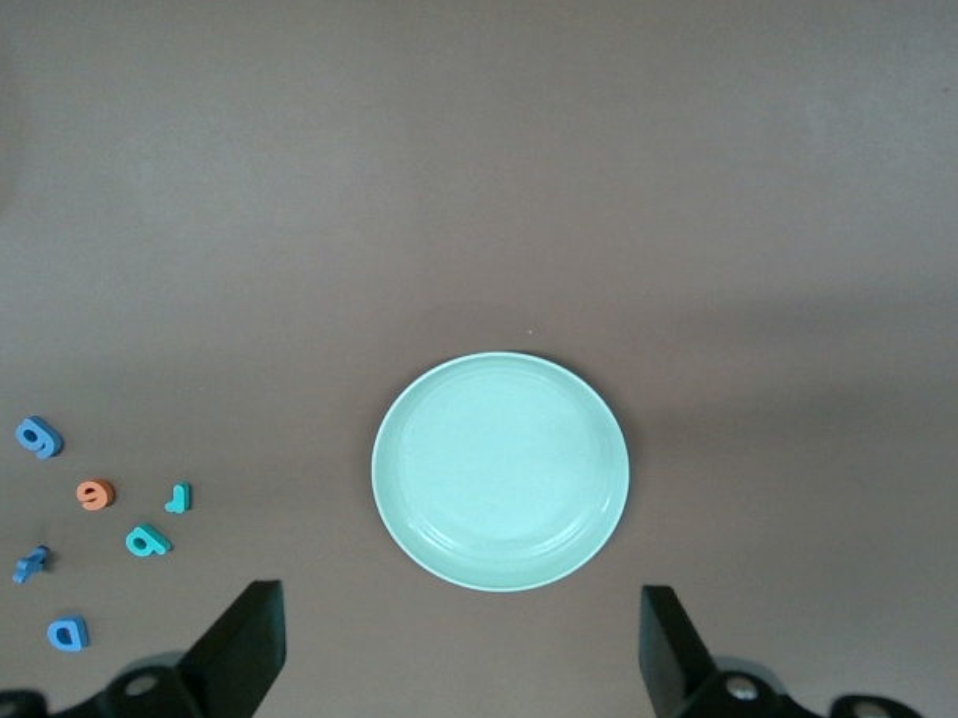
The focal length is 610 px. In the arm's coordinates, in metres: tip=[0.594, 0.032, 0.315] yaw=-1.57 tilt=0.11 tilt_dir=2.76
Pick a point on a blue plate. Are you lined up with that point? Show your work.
Blue plate: at (501, 465)
Going straight down, the gripper lands at: (506, 367)
Error right in the picture ≈ -0.004 m
Error up in the picture ≈ -0.081 m
Picture right, in the arm's axes = (cos(yaw), sin(yaw)) = (cos(-1.57), sin(-1.57)) = (0.001, -1.000)
Picture up, in the arm's axes = (-sin(yaw), cos(yaw)) = (1.000, 0.001)
Move = error right × picture right + error up × picture up = -0.004 × (0.001, -1.000) + (-0.081) × (1.000, 0.001) = (-0.081, 0.004) m
Goal = tip + move = (0.594, 0.032) + (-0.081, 0.004) = (0.513, 0.036) m
Distance to move = √((-0.081)² + 0.004²) = 0.081 m
Lined up (within 0.02 m)? 0.081 ≥ 0.02, so no
